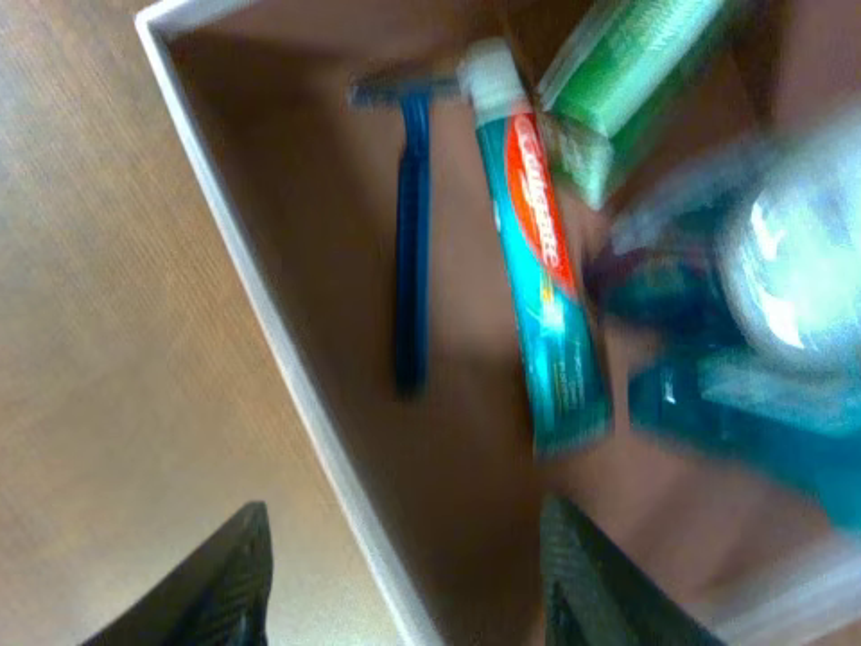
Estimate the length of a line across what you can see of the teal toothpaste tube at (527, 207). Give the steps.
Physical span ≈ 16.0 cm
Opposite edges: (494, 40), (576, 447)
Span in pixels = √((576 − 494)² + (447 − 40)²) = 415 px
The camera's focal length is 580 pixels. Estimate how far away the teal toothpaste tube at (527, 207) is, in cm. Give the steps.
Depth = focal length × physical span / span in pixels = 580 × 16.0 / 415 = 22.4 cm
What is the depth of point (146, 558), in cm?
22.4
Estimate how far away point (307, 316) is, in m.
0.223
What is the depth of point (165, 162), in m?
0.218
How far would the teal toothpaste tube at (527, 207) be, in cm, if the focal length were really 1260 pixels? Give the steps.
Depth = focal length × physical span / span in pixels = 1260 × 16.0 / 415 = 48.6 cm
